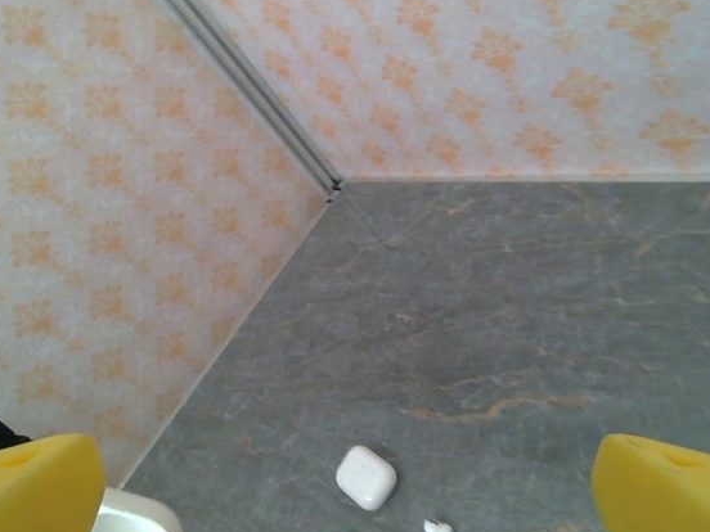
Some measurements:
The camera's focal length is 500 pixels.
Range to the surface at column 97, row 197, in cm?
About 70.4 cm
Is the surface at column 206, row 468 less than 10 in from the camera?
No
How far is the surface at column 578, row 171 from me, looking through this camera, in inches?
About 23.2 in
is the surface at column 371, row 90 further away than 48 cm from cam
Yes
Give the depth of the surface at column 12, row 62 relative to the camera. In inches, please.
About 24.4 in
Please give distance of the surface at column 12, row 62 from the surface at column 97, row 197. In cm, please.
About 19.1 cm
